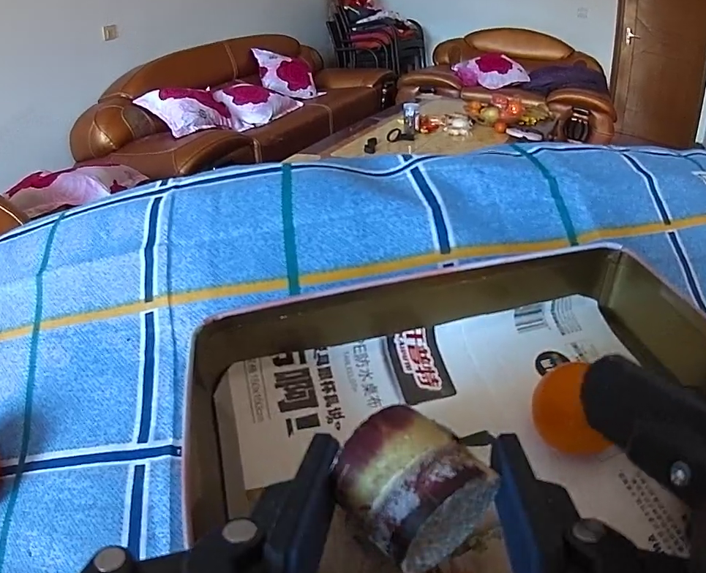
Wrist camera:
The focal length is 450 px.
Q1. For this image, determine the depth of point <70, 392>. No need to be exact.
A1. 19 cm

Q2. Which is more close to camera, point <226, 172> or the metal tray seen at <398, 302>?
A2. The metal tray seen at <398, 302>

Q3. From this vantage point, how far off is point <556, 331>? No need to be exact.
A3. 20 cm

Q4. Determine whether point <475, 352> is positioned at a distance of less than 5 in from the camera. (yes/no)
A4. No

